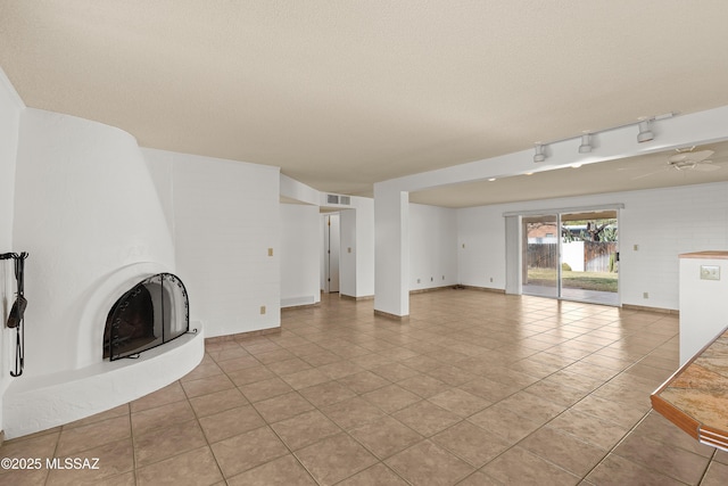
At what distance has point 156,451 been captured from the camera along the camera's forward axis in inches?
86.5

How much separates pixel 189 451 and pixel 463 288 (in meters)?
8.73

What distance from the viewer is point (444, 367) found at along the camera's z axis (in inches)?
143

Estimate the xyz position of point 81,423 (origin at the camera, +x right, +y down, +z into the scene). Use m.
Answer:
(-2.16, 1.39, 2.56)

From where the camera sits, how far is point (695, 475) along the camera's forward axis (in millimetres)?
1964

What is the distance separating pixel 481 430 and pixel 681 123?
3225mm

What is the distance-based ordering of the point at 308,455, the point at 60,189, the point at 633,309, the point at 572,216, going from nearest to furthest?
the point at 308,455 → the point at 60,189 → the point at 633,309 → the point at 572,216

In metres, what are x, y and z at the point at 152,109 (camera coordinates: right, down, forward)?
(-1.81, -1.14, 2.88)

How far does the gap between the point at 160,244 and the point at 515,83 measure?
378 centimetres

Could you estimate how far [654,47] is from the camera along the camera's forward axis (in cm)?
195

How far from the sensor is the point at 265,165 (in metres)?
4.93

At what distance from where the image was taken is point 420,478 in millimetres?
1913

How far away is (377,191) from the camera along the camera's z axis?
21.2 feet

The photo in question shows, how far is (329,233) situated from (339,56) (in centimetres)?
722

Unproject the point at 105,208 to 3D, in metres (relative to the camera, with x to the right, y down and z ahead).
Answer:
(-2.32, -0.31, 2.99)

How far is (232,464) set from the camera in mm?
2049

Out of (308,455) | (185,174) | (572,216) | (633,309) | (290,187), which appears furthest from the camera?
(572,216)

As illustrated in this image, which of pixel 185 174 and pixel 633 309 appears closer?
pixel 185 174

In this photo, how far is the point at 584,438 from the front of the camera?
2.30 m

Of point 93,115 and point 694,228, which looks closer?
point 93,115

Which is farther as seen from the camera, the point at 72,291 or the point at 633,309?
the point at 633,309

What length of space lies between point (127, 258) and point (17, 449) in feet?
5.00

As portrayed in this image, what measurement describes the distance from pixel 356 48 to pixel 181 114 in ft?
6.20
